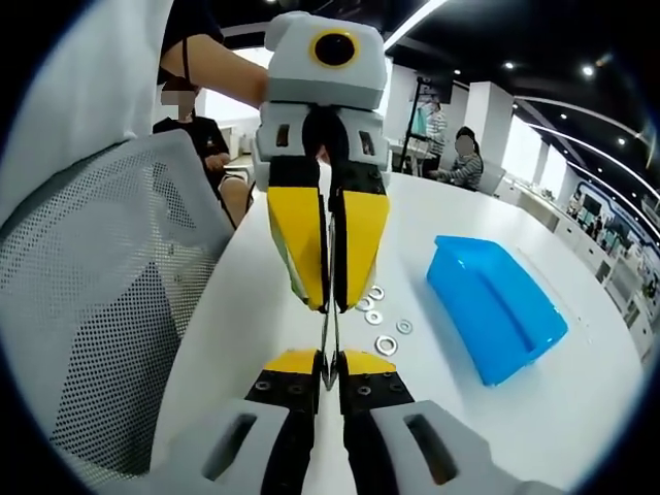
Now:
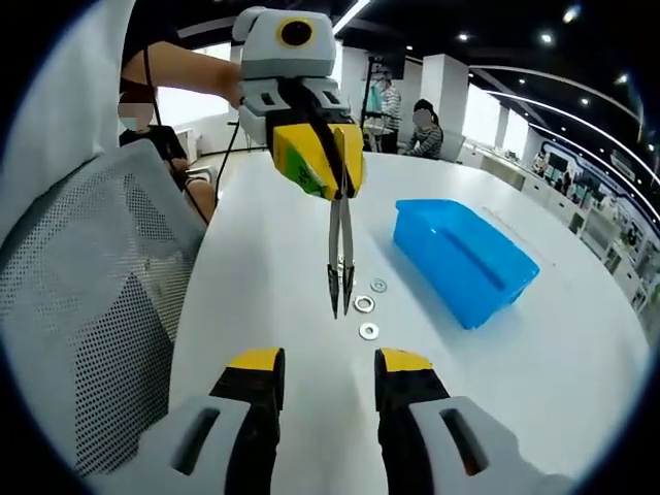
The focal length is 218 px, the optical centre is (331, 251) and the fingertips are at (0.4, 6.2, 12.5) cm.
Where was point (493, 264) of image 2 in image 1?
[524, 318]
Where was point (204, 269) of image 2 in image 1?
[221, 279]
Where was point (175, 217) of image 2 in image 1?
[203, 213]
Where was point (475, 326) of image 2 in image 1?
[495, 383]
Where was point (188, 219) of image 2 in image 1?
[216, 218]
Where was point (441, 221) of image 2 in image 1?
[480, 264]
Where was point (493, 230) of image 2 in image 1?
[530, 281]
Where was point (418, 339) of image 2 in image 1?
[436, 389]
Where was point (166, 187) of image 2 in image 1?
[198, 182]
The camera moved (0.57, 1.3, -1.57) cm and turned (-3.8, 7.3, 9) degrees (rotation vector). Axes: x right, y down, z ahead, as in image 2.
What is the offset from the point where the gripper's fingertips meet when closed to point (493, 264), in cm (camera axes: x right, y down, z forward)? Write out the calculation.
Match in image 1: (524, 318)
Lens distortion: too large to triangulate
Depth: about 22.7 cm
Right of the camera: about 21.2 cm
Down from the camera: about 1.7 cm
From the fingertips = (right, down, depth) - fingertips = (21.2, 1.7, 22.7) - (0.4, 6.2, 12.5) = (20.8, -4.5, 10.2) cm
Between the fingers? no
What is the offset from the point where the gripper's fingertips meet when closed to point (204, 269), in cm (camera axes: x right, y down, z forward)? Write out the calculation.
Match in image 1: (221, 279)
Lens distortion: too large to triangulate
Depth: about 20.5 cm
Right of the camera: about -13.6 cm
Down from the camera: about 2.0 cm
From the fingertips = (right, down, depth) - fingertips = (-13.6, 2.0, 20.5) - (0.4, 6.2, 12.5) = (-14.0, -4.2, 8.0) cm
Between the fingers? no
